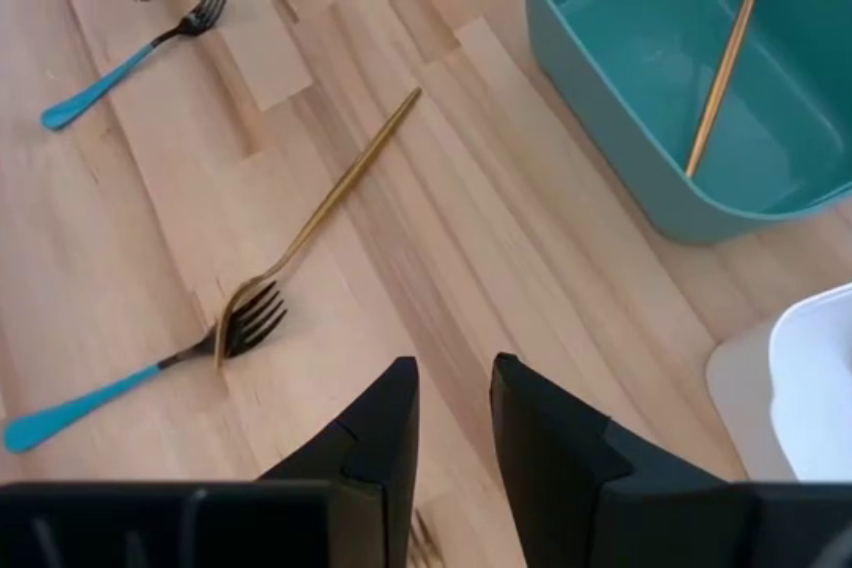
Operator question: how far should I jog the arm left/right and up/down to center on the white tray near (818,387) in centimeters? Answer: 19.6 cm to the right; 8.2 cm down
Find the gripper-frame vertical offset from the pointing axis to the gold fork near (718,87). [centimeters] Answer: 6.0 cm up
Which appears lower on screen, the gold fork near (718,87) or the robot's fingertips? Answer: the robot's fingertips
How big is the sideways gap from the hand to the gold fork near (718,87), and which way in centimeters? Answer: 15.9 cm to the right
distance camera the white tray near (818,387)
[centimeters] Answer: ~25.6 cm
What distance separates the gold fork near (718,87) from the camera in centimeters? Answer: ~28.0 cm
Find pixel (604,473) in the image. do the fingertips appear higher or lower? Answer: higher
